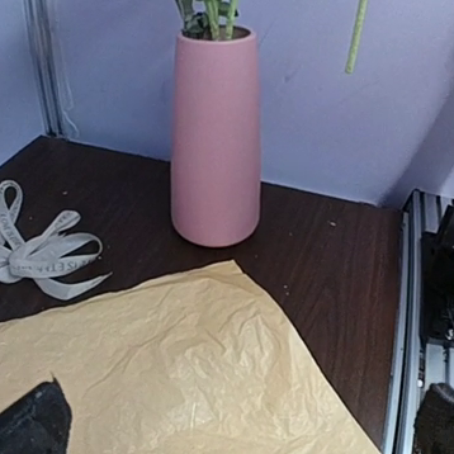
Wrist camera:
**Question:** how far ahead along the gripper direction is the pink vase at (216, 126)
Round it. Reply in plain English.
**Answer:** Only counting the approach direction, the pink vase at (216, 126) is forward of the fingertip plane by 39 cm.

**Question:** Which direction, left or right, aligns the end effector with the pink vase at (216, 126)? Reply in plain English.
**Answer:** To grasp the pink vase at (216, 126), the jaws have to slide left.

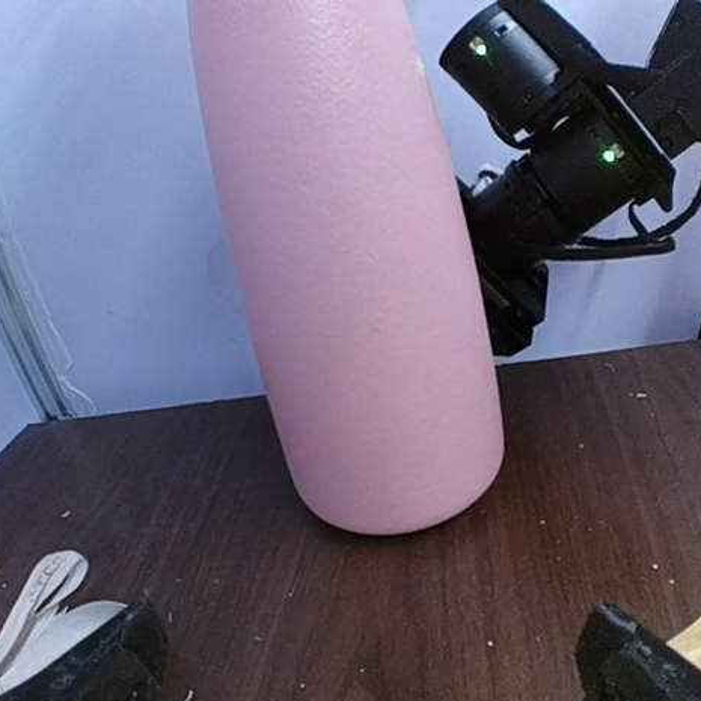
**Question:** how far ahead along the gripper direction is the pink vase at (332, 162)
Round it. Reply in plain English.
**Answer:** Only counting the approach direction, the pink vase at (332, 162) is forward of the fingertip plane by 13 cm.

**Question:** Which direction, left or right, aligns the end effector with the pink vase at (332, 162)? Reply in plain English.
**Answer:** To grasp the pink vase at (332, 162), the jaws have to slide left.

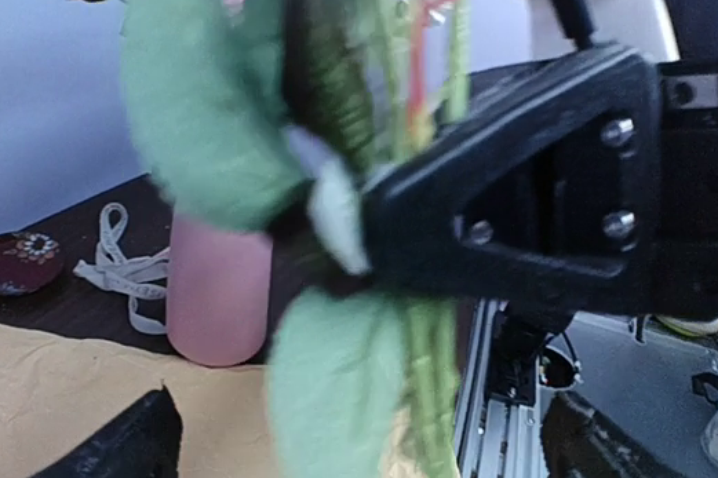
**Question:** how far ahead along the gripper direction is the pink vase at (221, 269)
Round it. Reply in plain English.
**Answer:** Only counting the approach direction, the pink vase at (221, 269) is forward of the fingertip plane by 30 cm.

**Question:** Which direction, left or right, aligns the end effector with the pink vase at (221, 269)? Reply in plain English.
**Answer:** To grasp the pink vase at (221, 269), the jaws have to slide left.

